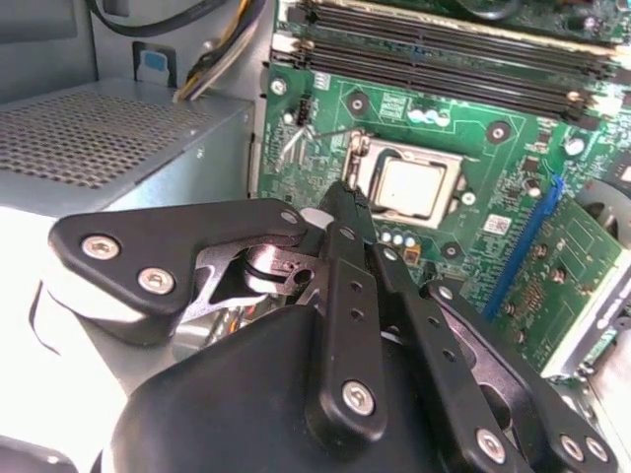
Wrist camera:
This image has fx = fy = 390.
Tell me the distance from the viewpoint to the spot at pixel (204, 179). (Unit: inches) It's about 7.0 in away.
Tell me the distance from the viewpoint to the spot at pixel (557, 298). (Unit: inches) It's about 7.3 in away.
Tell me the distance from the viewpoint to the spot at pixel (605, 85). (Unit: inches) It's about 7.2 in away.
